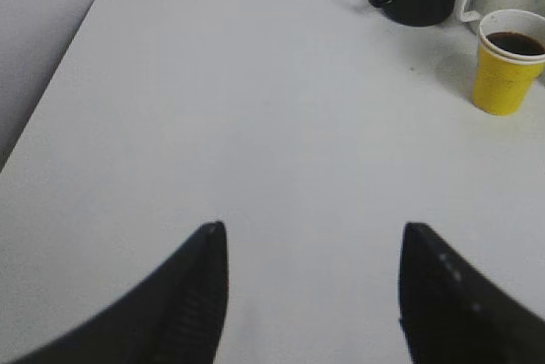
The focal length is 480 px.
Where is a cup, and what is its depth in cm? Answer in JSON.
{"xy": [506, 72], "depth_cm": 44.5}
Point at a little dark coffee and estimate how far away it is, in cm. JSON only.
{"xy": [514, 42], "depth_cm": 48.0}
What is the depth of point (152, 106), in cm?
50.2
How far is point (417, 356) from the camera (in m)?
0.10
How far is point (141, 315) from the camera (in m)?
0.08
